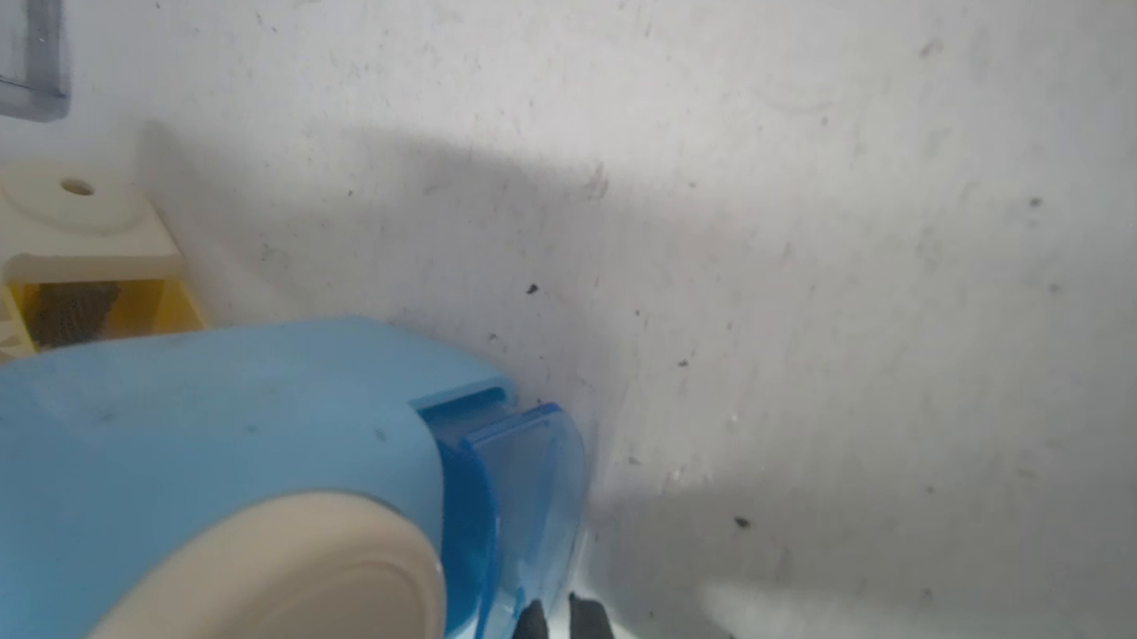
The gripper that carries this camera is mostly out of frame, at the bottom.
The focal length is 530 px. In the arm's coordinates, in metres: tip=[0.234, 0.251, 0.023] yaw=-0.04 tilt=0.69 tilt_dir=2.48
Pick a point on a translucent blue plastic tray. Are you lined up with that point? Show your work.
Translucent blue plastic tray: at (531, 485)
Going straight down, the gripper lands at: (566, 590)
Offset right in the picture ≈ -0.003 m
Offset up in the picture ≈ 0.021 m
Picture right, in the arm's axes = (cos(yaw), sin(yaw)) = (cos(-0.04), sin(-0.04)) = (0.999, -0.040)
Picture up, in the arm's axes = (-sin(yaw), cos(yaw)) = (0.040, 0.999)
Move = offset right × picture right + offset up × picture up = -0.003 × (0.999, -0.040) + 0.021 × (0.040, 0.999) = (-0.002, 0.021) m
New position = tip + move = (0.234, 0.251) + (-0.002, 0.021) = (0.232, 0.272) m
Distance to move = √((-0.002)² + 0.021²) = 0.021 m
Lined up (within 0.02 m)? 0.021 ≥ 0.02, so no
